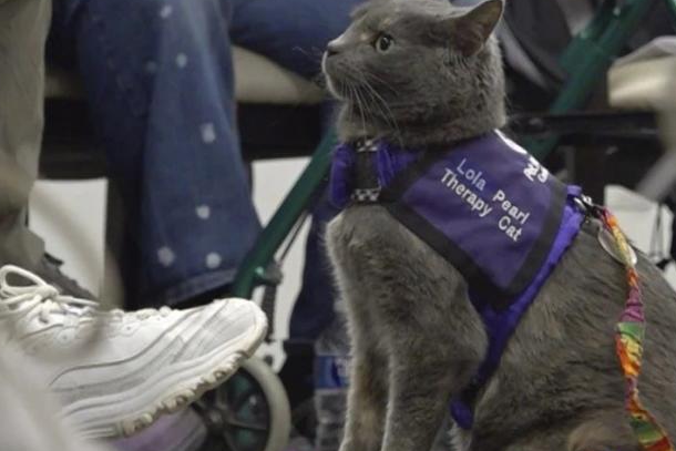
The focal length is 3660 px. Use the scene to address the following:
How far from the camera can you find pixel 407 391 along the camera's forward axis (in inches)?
141

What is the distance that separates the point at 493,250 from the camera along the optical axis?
3.54 meters

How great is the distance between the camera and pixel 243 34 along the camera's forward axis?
4.98 m

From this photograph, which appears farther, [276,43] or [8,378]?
[276,43]

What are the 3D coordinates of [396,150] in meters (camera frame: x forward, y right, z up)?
(3.71, 0.06, 0.08)

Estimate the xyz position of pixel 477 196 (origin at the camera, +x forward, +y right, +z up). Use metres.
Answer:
(3.53, 0.13, 0.03)

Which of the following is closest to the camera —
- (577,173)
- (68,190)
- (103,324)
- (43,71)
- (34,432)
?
(34,432)

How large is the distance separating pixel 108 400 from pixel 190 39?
1.07 meters

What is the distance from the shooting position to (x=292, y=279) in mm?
7402

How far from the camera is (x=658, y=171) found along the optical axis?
1307 millimetres

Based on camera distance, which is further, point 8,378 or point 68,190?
point 68,190

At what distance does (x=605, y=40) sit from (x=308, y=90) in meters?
0.44

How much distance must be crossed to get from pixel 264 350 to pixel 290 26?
5.25 ft

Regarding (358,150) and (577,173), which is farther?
(577,173)

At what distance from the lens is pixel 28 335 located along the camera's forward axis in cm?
345

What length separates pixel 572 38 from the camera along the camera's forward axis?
18.6 feet

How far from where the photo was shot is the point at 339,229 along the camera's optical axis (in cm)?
374

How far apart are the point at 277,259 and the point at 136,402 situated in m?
1.51

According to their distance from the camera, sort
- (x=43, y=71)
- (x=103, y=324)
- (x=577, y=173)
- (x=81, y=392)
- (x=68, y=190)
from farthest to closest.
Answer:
1. (x=68, y=190)
2. (x=577, y=173)
3. (x=43, y=71)
4. (x=81, y=392)
5. (x=103, y=324)

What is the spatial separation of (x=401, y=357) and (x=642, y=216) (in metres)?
4.52

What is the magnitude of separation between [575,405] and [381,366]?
1.01ft

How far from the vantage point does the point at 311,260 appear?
548cm

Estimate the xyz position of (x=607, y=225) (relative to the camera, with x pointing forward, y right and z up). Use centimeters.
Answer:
(363, 27, 0)
